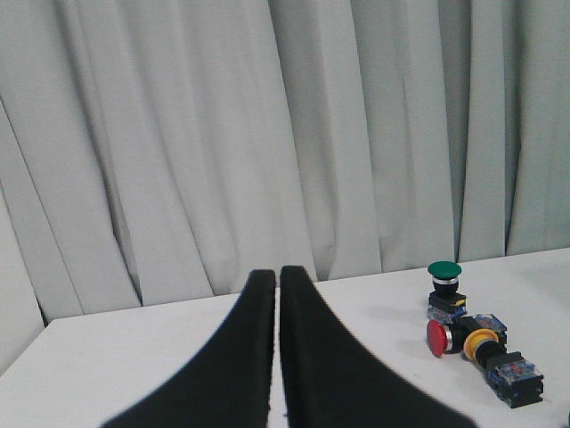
| which farther pixel (550, 330) vs pixel (40, 69) | Pixel (40, 69) |
| pixel (52, 118) camera depth | 24.5 inches |
| farther from viewpoint pixel (502, 143) vs pixel (243, 375) | Pixel (502, 143) |
